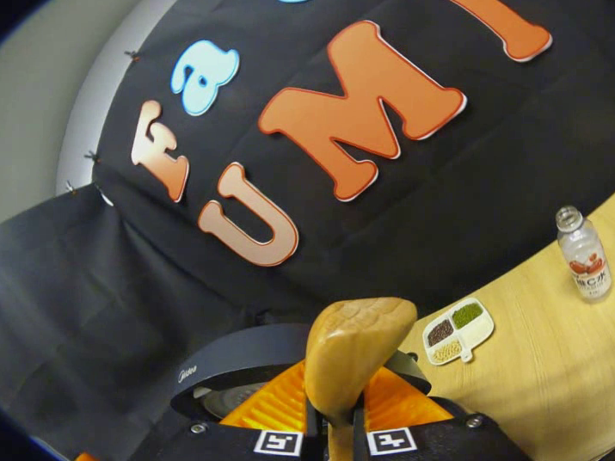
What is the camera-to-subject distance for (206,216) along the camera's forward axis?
789 millimetres

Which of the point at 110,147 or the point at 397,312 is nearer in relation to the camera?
the point at 397,312

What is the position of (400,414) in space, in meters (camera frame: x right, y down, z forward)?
(0.033, 0.079, 0.078)

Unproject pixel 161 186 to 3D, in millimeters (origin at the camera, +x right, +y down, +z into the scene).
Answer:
(-478, -162, 803)

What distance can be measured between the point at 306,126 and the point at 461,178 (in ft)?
1.145

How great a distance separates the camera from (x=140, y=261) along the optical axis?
913 millimetres

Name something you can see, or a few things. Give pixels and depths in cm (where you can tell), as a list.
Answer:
- small bottle (582, 255)
- spoon (356, 347): 7.9 cm

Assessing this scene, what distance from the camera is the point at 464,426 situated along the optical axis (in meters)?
0.056

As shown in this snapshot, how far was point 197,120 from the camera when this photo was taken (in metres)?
0.651

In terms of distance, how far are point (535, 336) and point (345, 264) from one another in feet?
1.587

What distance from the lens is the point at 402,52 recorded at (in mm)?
415

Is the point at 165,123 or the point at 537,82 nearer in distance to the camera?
the point at 537,82

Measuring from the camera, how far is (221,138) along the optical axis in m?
0.649

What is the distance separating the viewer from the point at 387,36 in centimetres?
40.6

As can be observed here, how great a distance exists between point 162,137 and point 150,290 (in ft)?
2.111

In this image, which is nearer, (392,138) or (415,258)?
(392,138)

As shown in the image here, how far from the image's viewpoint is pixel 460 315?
1.735ft

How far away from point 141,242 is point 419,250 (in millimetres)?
922
